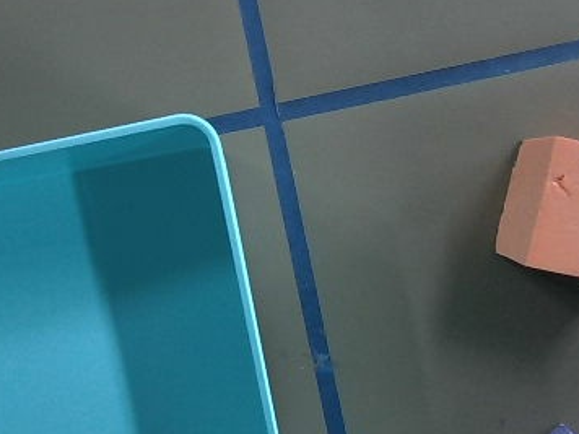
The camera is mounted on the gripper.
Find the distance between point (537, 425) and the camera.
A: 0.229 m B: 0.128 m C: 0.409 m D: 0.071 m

C

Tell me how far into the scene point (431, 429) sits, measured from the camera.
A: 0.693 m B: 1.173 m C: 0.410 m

C

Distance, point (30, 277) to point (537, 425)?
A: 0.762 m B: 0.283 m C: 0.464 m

B

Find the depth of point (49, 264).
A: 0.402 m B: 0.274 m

A

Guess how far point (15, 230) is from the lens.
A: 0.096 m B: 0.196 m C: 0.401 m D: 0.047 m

C

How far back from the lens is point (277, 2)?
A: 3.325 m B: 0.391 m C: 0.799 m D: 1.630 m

B

